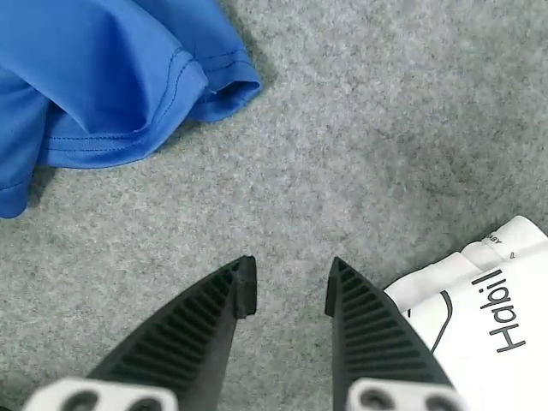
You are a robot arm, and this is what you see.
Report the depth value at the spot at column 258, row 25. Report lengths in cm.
22.4

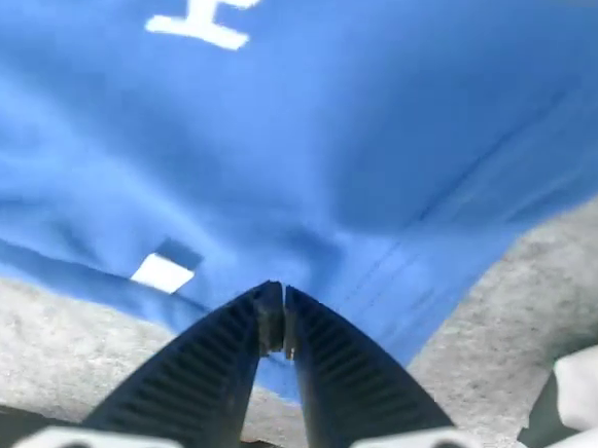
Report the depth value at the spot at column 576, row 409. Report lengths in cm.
15.2

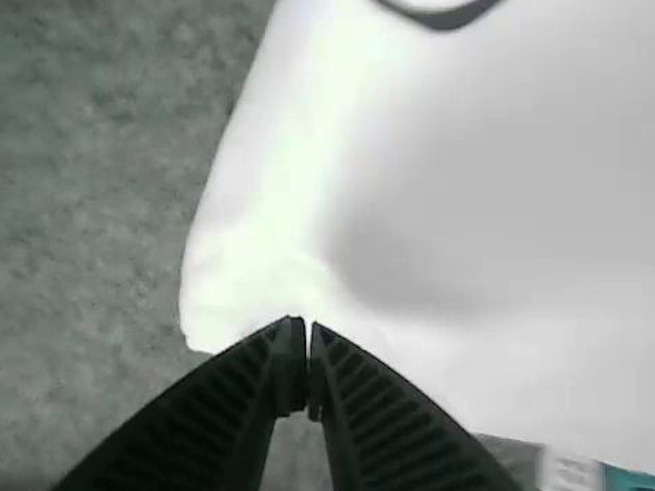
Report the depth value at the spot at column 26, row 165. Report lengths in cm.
16.4

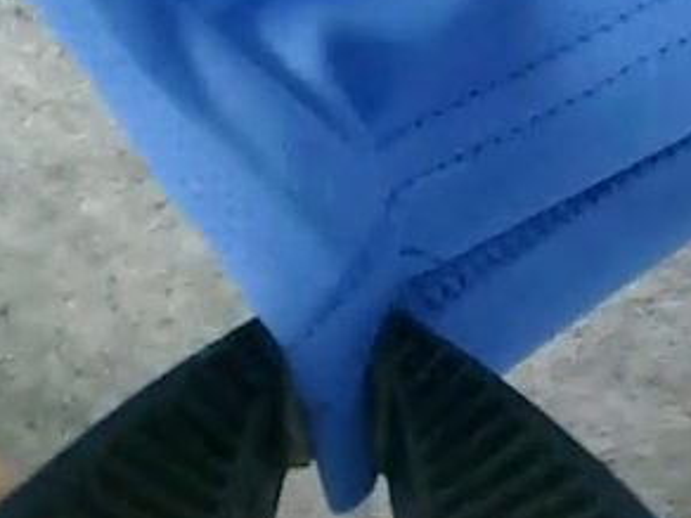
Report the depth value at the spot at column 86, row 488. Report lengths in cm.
9.9

